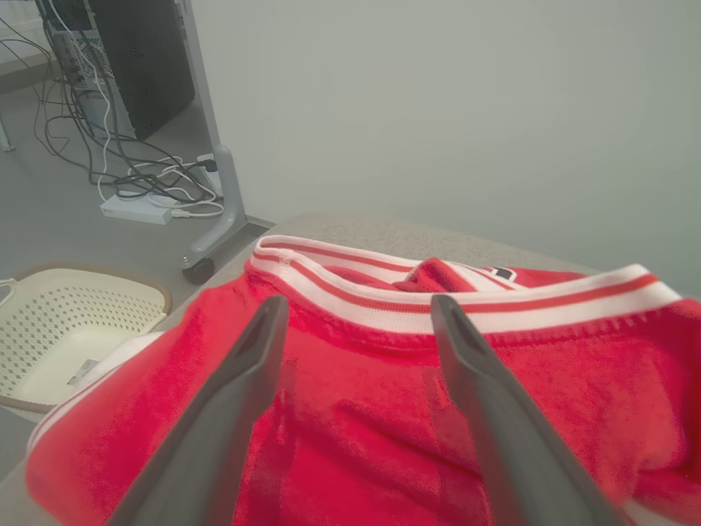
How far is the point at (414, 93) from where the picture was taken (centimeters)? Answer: 51.6 centimeters
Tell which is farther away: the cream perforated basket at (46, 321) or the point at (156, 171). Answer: The point at (156, 171)
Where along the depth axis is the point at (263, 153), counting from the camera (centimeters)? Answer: 69.6 centimeters
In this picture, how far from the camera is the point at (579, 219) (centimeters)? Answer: 51.5 centimeters
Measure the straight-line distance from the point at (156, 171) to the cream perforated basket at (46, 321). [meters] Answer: 0.690 meters
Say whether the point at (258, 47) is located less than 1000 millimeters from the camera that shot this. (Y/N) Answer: Y
